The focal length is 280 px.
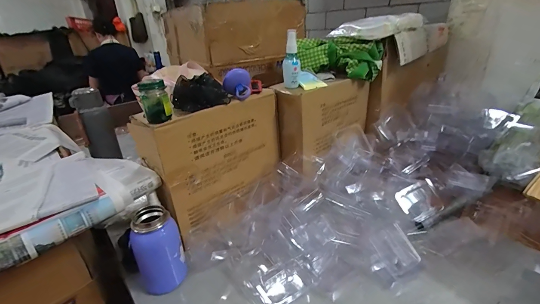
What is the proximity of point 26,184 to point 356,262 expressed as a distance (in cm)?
65.6

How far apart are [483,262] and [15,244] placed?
28.88 inches

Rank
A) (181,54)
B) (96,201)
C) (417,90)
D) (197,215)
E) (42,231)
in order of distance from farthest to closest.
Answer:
(181,54) → (417,90) → (197,215) → (96,201) → (42,231)

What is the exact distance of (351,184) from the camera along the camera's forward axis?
64.8 centimetres

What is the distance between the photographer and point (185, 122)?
0.499 meters

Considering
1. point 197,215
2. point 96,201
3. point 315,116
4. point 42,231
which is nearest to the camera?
point 42,231

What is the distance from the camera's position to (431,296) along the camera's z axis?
438mm

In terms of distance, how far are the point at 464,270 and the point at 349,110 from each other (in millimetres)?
426

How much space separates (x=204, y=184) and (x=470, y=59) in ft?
2.934

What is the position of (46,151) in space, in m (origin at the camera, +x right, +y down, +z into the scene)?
(-0.612, -0.002, 0.758)

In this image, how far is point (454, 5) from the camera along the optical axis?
2.803 ft

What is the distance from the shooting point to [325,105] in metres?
0.651

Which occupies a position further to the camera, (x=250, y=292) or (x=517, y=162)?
(x=517, y=162)

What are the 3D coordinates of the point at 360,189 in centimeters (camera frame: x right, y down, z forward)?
(20.8, 8.7, 64.1)

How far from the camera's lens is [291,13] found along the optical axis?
82.1cm

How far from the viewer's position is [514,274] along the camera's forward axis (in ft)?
1.528

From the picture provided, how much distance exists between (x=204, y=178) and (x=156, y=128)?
0.141 meters

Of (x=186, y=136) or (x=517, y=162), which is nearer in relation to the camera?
(x=186, y=136)

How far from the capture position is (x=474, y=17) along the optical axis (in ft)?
2.751

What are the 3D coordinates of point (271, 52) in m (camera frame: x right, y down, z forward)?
(0.003, -0.297, 0.832)

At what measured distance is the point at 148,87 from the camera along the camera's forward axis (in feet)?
1.493

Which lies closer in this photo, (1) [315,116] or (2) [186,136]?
(2) [186,136]

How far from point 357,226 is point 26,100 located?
1.659 metres
